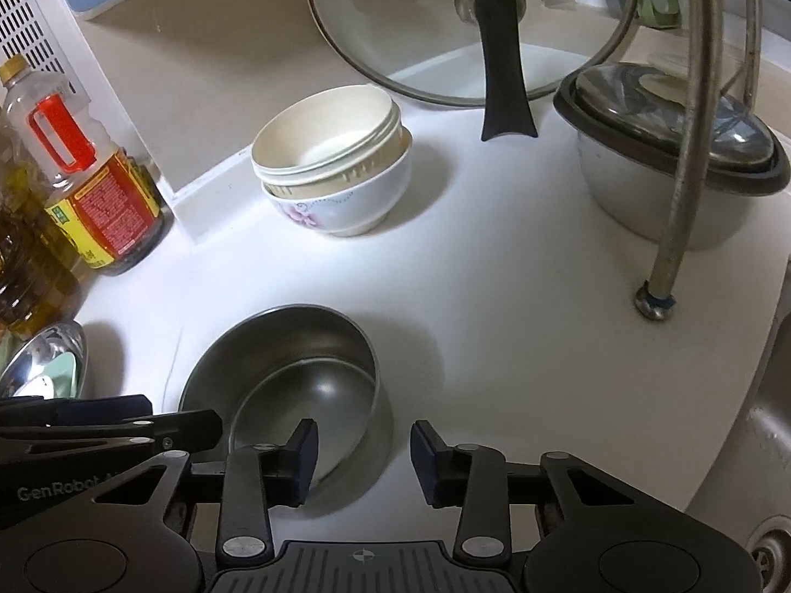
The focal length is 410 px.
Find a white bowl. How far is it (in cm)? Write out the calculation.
Location: (352, 211)
Endpoints: (288, 218), (411, 169)
Size in pixels = sqrt((411 - 288)**2 + (218 - 169)**2) = 132 px
True size ~ 9.7 cm
Distance = focal length * true size / size in pixels = 410 * 9.7 / 132 = 30.1 cm
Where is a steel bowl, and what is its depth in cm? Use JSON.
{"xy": [289, 364], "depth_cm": 22.3}
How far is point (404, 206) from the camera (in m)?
0.336
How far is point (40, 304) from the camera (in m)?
0.369
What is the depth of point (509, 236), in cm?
28.3
